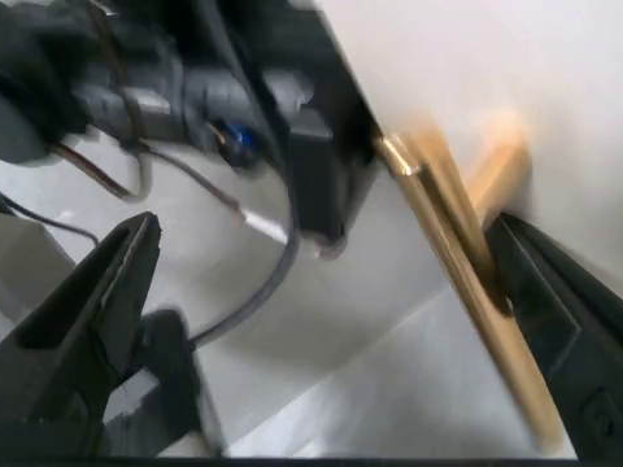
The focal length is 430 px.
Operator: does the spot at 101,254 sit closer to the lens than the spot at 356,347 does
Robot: yes
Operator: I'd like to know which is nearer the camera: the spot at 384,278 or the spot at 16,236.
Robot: the spot at 16,236
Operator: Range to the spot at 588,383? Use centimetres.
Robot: 8.1cm
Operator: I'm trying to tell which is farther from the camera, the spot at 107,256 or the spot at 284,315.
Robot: the spot at 284,315
